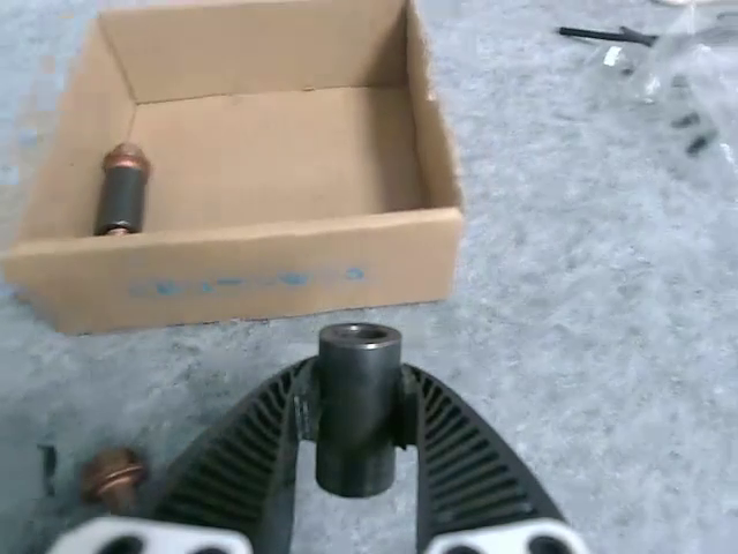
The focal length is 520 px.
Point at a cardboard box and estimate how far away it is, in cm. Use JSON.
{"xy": [303, 195], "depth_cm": 24.2}
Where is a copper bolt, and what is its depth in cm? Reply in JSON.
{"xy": [111, 478], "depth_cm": 16.2}
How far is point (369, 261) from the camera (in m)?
0.180
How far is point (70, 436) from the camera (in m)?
0.177
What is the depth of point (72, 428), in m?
0.179
